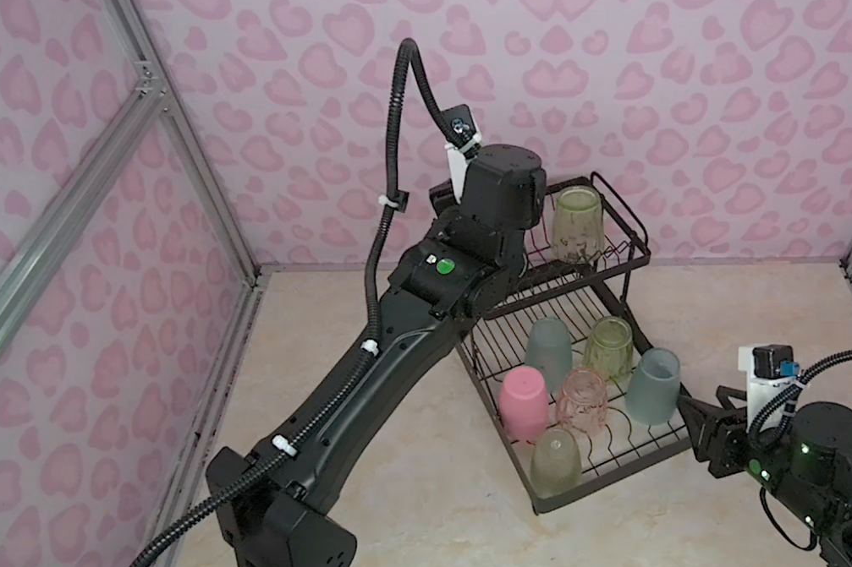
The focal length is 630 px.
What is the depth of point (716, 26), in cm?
92.4
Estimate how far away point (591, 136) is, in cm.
105.6
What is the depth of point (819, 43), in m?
0.942
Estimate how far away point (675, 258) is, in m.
1.262
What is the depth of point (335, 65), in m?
0.961
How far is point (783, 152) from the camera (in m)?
1.082
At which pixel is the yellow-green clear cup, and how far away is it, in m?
(607, 347), 0.968 m
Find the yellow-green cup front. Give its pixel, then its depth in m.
(556, 454), 0.853 m
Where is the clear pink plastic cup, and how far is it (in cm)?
(580, 395), 97.0 cm
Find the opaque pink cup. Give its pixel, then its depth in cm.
(522, 392), 89.5 cm
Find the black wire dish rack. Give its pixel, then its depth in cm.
(584, 395), 96.7 cm
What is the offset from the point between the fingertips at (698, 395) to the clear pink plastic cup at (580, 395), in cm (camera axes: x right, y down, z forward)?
-11.8, 2.8, 21.9
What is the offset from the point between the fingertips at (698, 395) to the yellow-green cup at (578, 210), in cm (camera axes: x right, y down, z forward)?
-12.7, -24.6, 16.1
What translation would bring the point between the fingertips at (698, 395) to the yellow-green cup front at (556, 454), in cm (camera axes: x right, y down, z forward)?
-16.3, 9.2, 10.2
